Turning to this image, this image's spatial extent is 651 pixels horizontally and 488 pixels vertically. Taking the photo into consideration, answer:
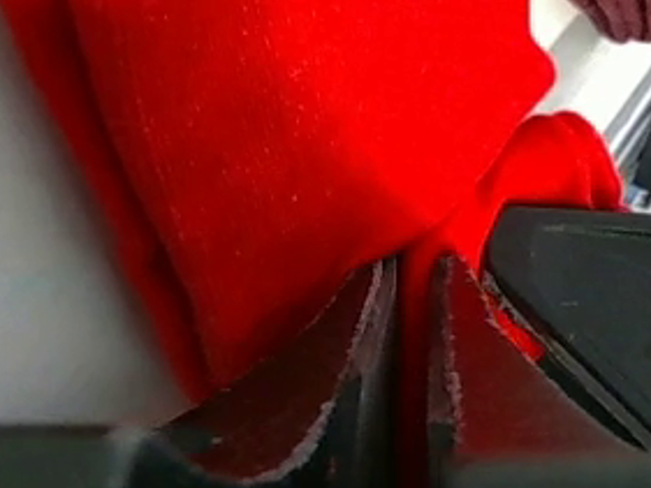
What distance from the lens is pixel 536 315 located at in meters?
0.148

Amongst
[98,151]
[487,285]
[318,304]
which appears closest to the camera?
[98,151]

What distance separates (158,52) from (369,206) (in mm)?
49

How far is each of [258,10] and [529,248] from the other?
0.078 m

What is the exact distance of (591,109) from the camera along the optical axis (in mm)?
254

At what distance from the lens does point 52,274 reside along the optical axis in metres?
0.090

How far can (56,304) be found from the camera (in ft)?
0.304

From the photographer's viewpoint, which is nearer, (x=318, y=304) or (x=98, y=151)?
(x=98, y=151)

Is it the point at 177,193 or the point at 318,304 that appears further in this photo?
the point at 318,304

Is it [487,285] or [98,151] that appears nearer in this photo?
[98,151]

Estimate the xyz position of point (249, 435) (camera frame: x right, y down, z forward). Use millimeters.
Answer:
(-6, 16, 79)

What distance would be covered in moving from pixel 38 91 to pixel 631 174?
32.0 centimetres

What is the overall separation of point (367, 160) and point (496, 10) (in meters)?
0.035

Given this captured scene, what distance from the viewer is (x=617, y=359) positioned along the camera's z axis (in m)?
0.145

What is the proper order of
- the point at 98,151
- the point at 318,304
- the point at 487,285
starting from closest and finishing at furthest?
the point at 98,151 < the point at 318,304 < the point at 487,285

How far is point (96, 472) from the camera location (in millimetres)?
41

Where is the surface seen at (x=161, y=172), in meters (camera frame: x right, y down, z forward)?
(-0.015, -0.007, 0.089)

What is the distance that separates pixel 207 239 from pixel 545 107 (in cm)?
12.9

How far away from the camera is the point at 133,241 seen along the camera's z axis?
9.4cm

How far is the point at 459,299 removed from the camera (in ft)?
0.390

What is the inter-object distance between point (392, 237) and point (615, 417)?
4.8 centimetres

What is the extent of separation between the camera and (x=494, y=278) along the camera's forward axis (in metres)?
0.150

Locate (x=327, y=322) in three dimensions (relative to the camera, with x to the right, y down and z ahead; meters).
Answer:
(0.001, 0.009, 0.111)
